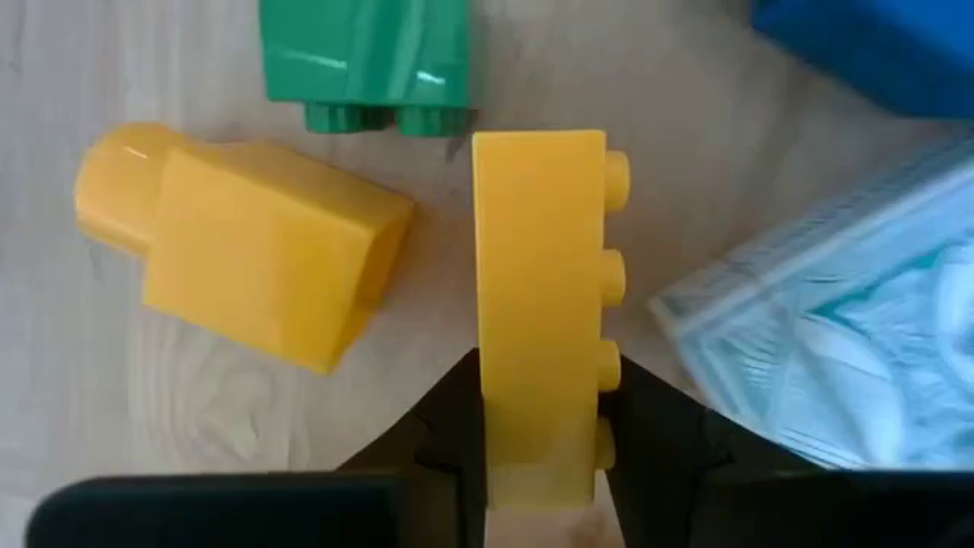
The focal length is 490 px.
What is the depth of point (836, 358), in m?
0.102
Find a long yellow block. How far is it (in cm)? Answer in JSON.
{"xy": [536, 296], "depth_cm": 8.0}
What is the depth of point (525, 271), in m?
0.078
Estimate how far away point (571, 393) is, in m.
0.081
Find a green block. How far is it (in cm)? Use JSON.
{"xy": [366, 63], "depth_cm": 8.4}
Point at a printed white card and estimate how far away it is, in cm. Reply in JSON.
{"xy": [830, 358], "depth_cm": 10.2}
